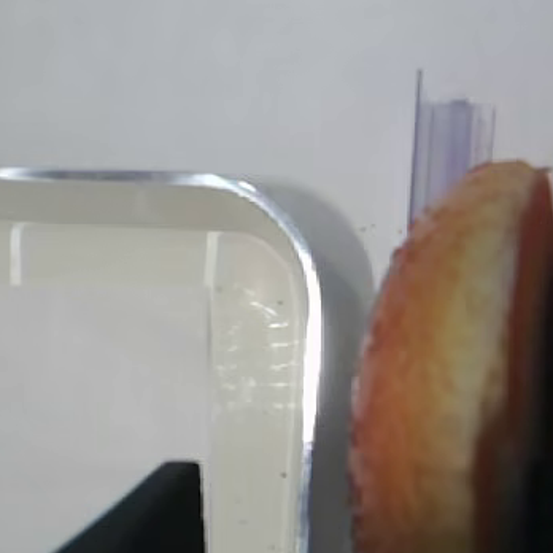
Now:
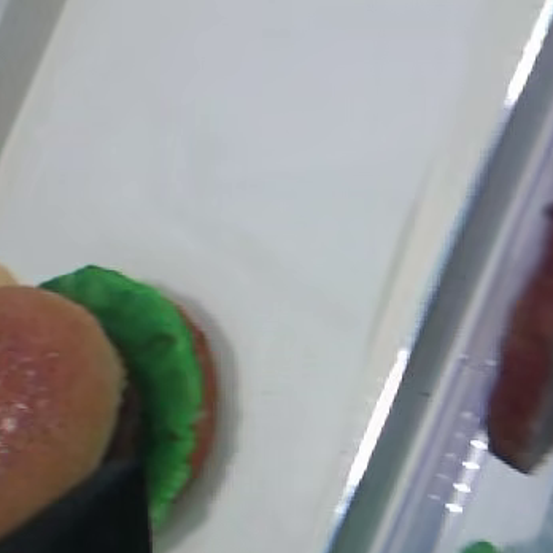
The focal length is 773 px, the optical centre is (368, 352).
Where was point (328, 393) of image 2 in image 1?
out of view
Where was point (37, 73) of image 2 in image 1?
out of view
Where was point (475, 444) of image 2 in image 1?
out of view
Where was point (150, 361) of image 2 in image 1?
out of view
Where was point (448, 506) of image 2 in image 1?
out of view
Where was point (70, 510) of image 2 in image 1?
on the gripper
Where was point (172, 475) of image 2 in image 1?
out of view
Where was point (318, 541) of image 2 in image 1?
out of view
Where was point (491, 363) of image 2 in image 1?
out of view
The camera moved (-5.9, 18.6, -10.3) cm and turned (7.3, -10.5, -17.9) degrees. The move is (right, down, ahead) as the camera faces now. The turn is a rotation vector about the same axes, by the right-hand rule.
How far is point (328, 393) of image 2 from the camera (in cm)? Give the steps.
In image 1: out of view, so can't triangulate
Depth ≈ 30.1 cm
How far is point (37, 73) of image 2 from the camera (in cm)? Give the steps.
In image 1: out of view, so can't triangulate
Depth ≈ 38.3 cm
